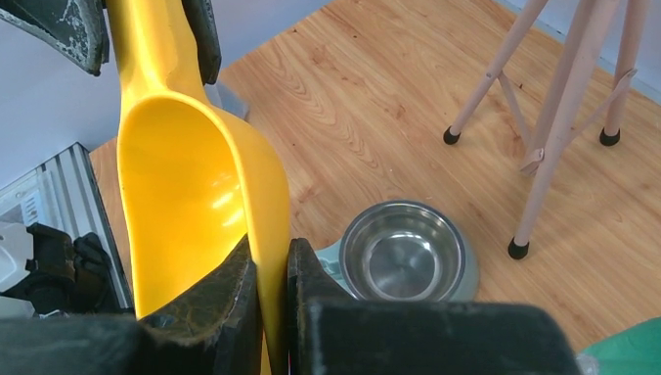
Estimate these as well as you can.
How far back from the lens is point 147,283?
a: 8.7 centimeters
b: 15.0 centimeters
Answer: b
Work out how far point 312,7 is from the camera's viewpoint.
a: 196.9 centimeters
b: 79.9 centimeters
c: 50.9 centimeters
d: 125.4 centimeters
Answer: b
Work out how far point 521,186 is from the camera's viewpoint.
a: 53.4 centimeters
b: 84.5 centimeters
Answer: a
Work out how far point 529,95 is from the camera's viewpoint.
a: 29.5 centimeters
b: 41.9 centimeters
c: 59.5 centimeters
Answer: c
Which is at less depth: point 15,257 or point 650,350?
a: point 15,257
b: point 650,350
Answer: b
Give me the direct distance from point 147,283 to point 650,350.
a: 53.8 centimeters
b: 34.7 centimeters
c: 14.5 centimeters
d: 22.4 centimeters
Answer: d
